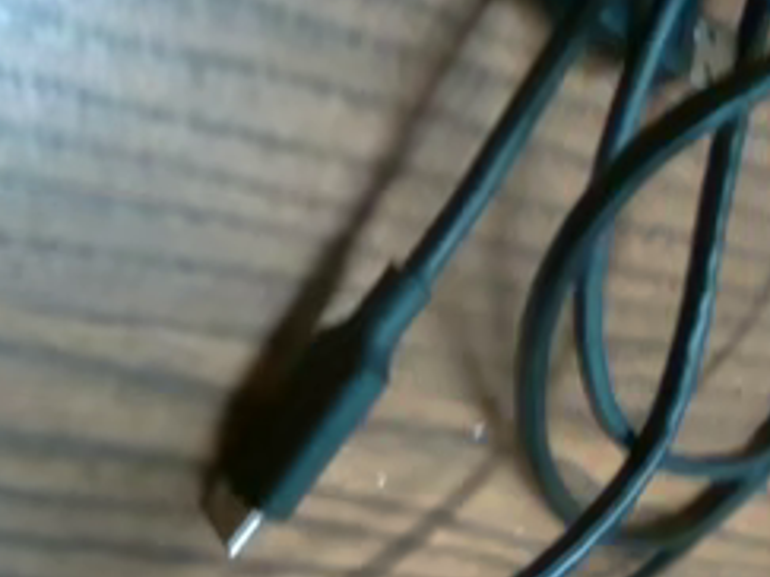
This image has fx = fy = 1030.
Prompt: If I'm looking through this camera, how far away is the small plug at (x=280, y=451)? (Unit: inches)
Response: 5.1 in

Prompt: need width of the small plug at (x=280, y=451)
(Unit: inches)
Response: 0.4 in

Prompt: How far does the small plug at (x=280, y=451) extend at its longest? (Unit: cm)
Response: 4.2 cm

